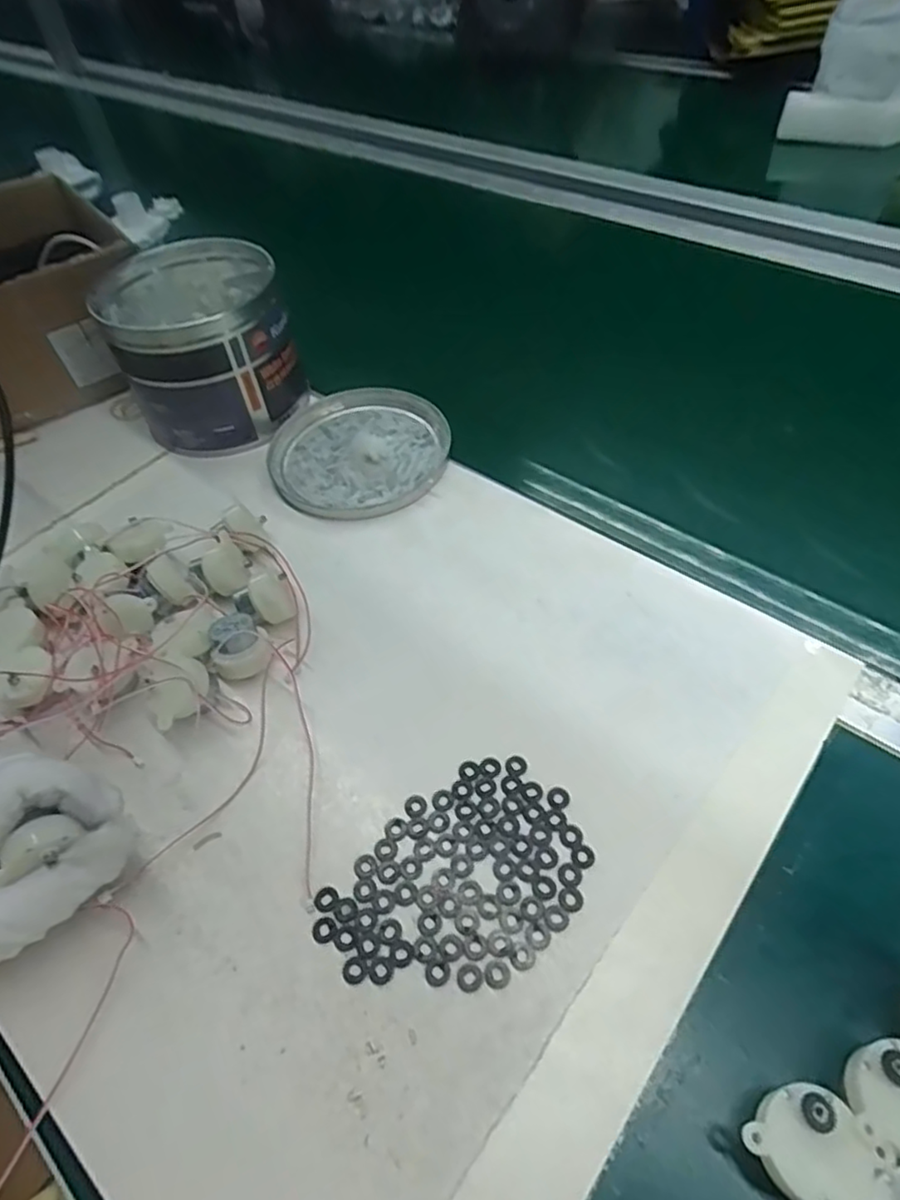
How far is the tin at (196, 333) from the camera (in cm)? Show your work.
Opposite edges: (167, 242), (232, 453)
Real span ≈ 17.0 cm
Apparent span = √((232 - 167)² + (453 - 242)²) = 221 px
Focal length ≈ 650 px
Depth = focal length · real span / apparent span = 650 · 17.0 / 221 = 50.0 cm
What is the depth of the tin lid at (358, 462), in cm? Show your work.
Opposite edges: (266, 456), (449, 456)
Real span ≈ 13.6 cm
Apparent span = 449 - 266 = 183 px
Depth = focal length · real span / apparent span = 650 · 13.6 / 183 = 48.3 cm
